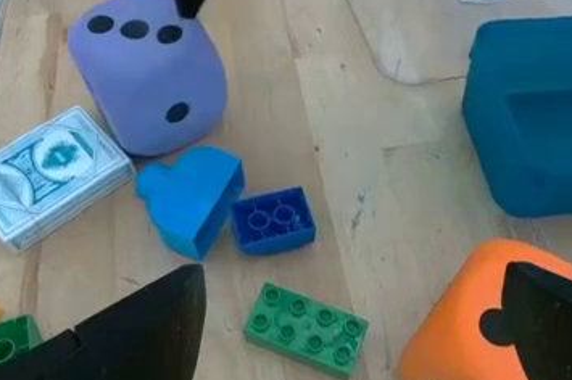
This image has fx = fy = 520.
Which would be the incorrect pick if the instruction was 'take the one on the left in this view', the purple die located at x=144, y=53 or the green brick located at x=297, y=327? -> The green brick
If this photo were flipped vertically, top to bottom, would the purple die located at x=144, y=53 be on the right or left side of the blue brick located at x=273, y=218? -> Left
